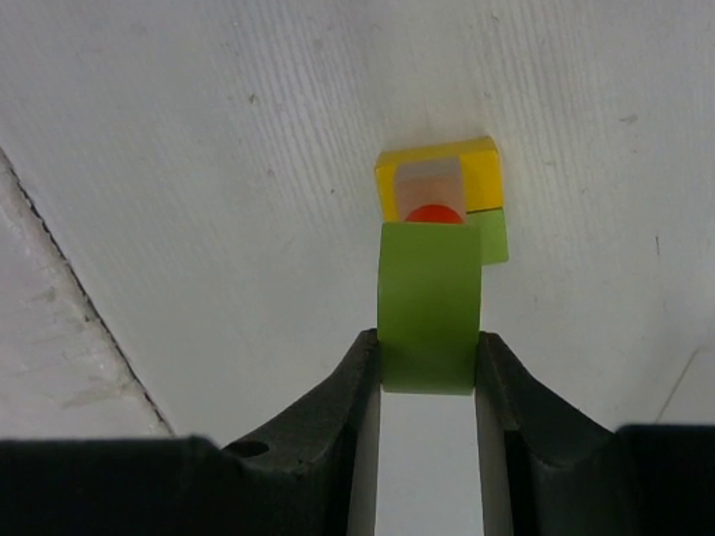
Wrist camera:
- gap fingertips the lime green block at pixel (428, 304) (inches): 0.8
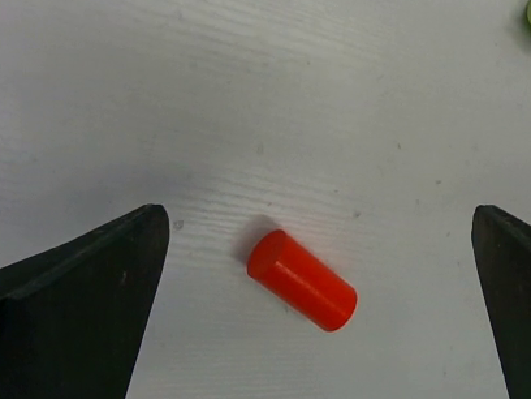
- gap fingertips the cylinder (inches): 3.0
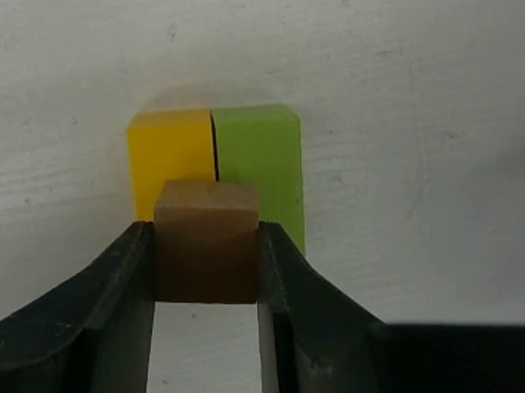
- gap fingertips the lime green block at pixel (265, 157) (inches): 1.4
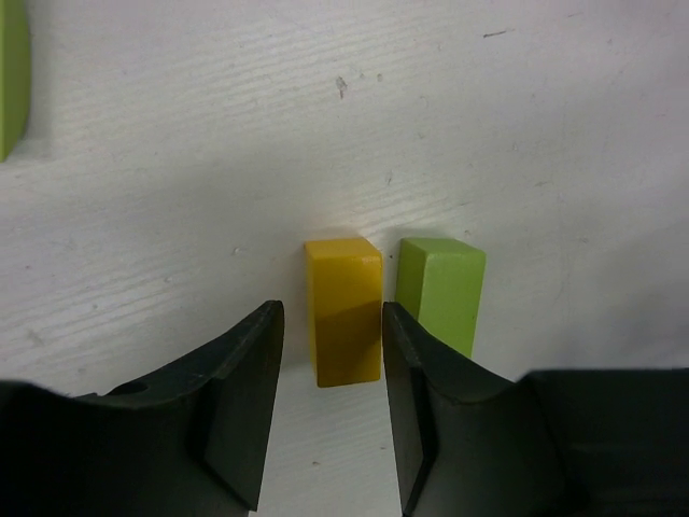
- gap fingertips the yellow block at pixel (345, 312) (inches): 0.6
